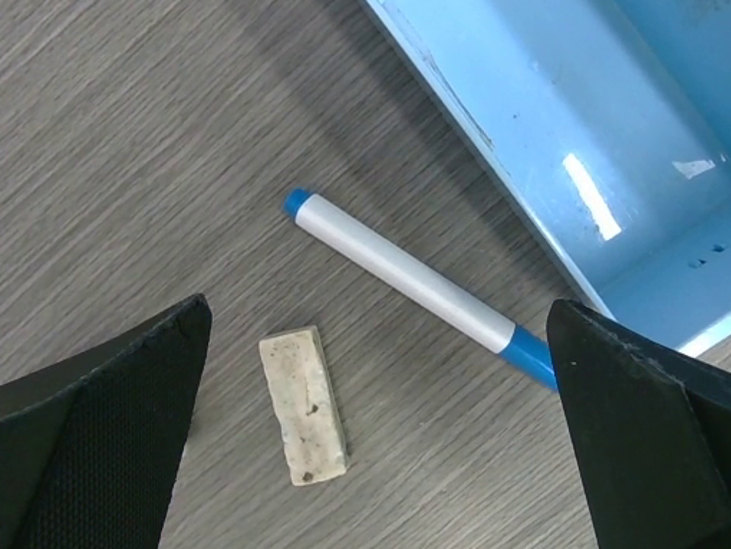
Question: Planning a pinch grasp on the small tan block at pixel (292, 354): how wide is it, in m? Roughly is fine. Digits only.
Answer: 0.02

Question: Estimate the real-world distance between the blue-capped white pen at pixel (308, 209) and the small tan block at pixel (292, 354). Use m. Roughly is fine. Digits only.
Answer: 0.05

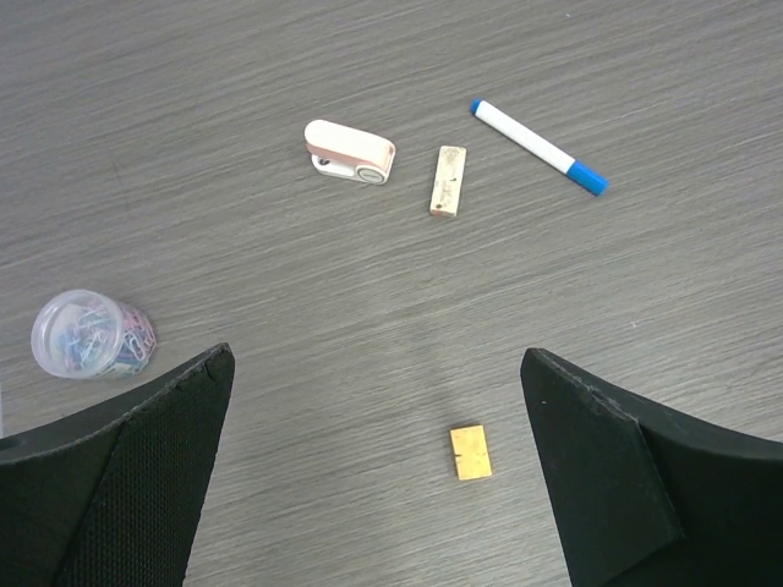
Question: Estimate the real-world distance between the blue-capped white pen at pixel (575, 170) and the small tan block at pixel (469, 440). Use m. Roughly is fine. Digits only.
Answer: 0.21

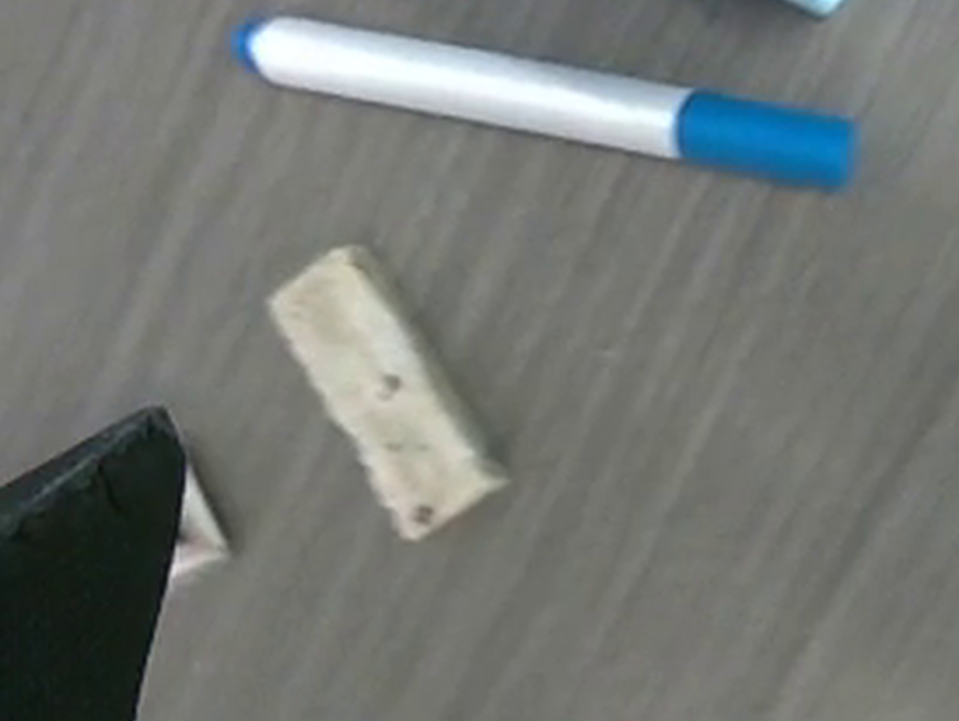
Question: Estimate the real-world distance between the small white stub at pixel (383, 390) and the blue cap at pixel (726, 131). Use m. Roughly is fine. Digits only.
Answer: 0.08

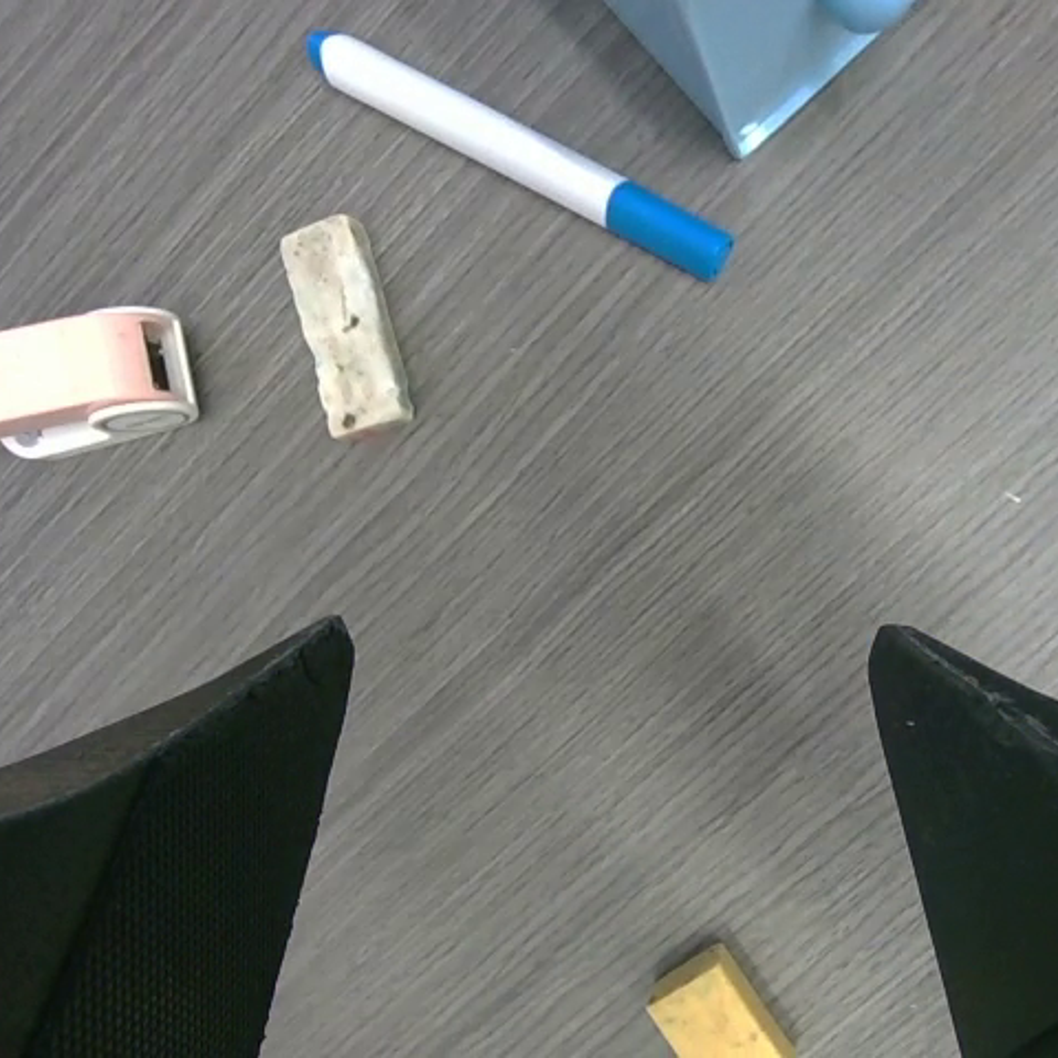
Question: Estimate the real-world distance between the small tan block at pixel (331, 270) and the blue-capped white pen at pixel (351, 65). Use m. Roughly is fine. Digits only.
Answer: 0.05

